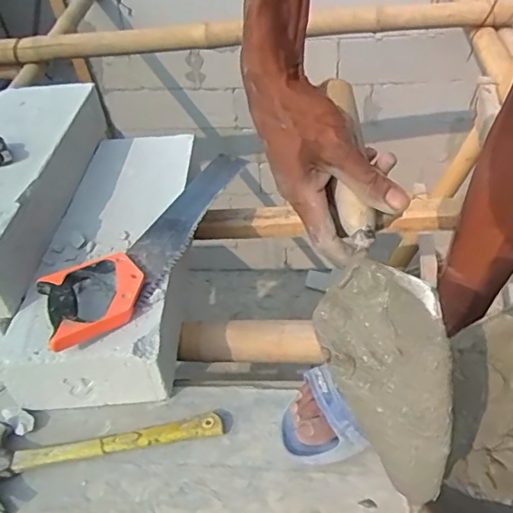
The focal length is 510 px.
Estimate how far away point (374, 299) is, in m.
0.34
